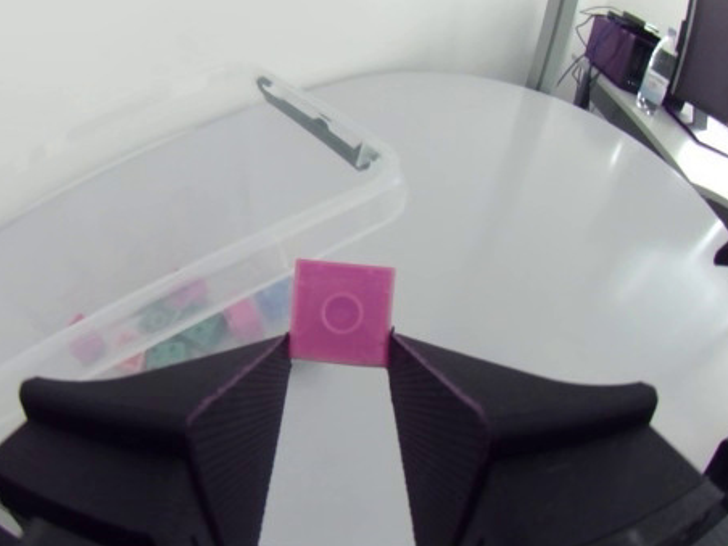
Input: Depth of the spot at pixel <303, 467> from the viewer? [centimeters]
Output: 22.9 cm
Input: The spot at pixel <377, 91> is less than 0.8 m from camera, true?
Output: yes
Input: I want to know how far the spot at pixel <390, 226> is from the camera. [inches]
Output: 14.9 in
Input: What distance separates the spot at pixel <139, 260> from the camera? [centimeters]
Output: 32.5 cm
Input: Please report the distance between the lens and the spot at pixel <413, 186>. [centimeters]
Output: 42.3 cm
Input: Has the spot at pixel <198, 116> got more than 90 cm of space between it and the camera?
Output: no
